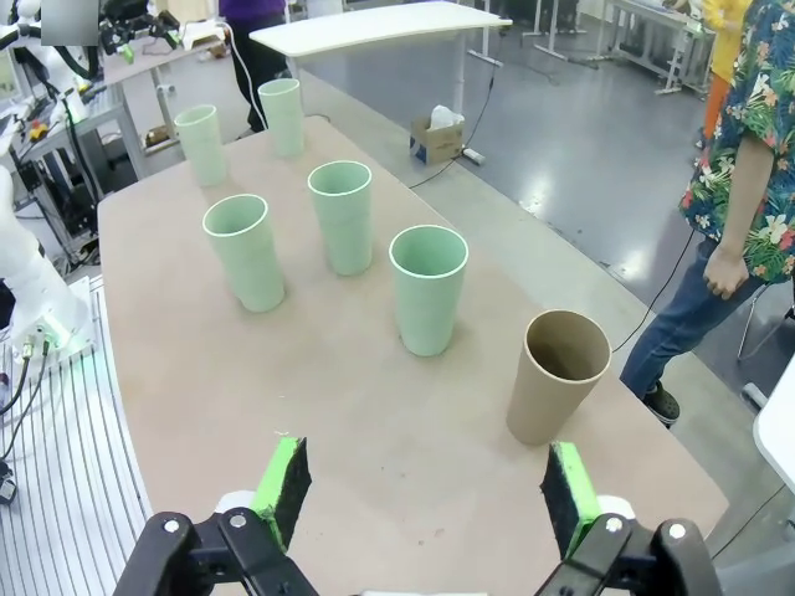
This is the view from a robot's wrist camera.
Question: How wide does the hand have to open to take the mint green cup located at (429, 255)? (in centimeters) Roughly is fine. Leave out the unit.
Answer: 7

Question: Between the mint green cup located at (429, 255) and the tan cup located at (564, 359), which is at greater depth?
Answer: mint green cup

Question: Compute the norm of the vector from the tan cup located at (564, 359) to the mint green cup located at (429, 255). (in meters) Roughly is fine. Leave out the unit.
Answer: 0.20

